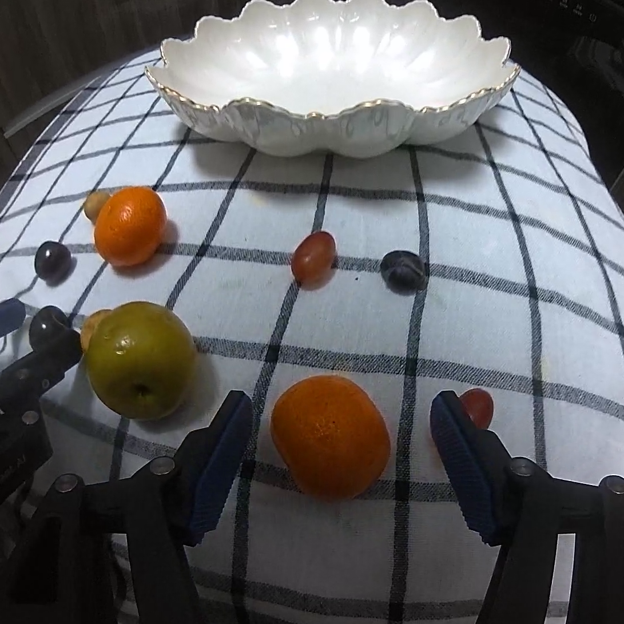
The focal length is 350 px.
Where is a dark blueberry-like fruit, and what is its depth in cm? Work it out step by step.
Pixel: (401, 267)
Endpoints: (380, 271), (425, 271)
Size in the image = 425 − 380 = 45 px
True size ≈ 2.2 cm
Depth = focal length × true size ÷ size in the image = 350 × 2.2 ÷ 45 = 17.1 cm
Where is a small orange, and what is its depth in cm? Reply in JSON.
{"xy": [331, 437], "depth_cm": 10.4}
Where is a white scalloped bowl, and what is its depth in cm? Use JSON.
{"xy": [360, 76], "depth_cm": 28.3}
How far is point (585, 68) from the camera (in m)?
0.343
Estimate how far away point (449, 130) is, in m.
0.186
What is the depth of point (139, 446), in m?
0.130
